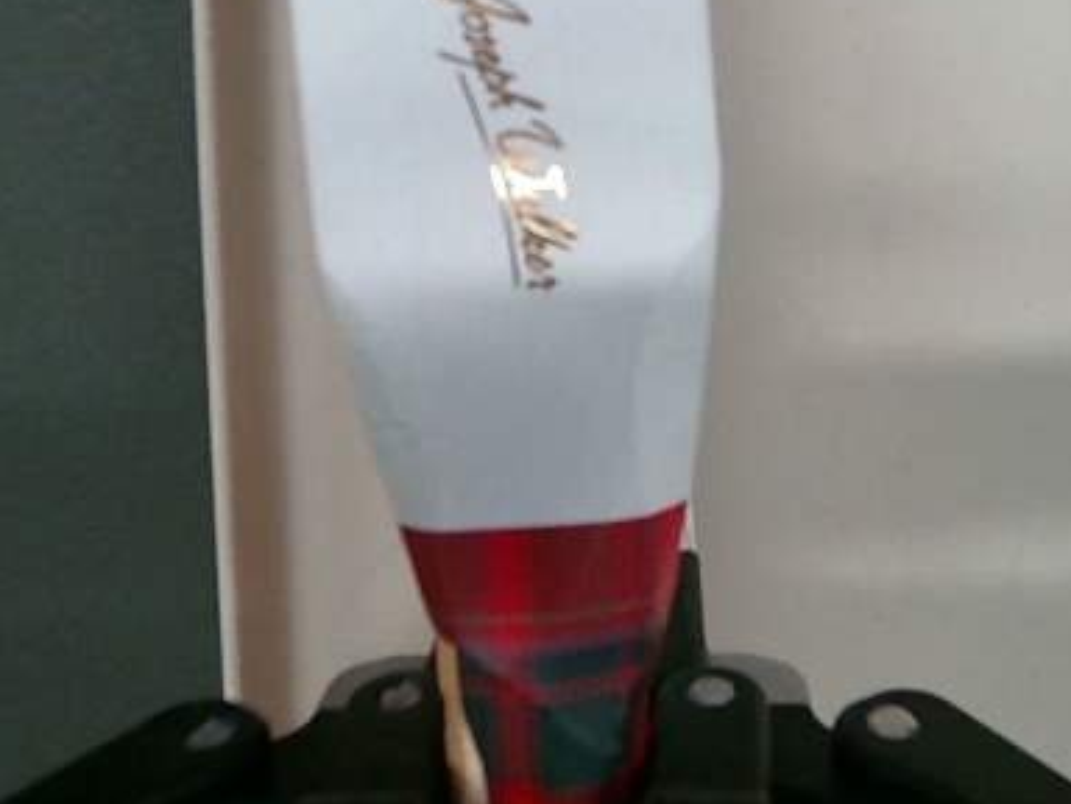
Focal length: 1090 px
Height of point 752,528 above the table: 0.0 centimetres
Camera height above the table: 20.0 centimetres
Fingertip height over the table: 4.2 centimetres
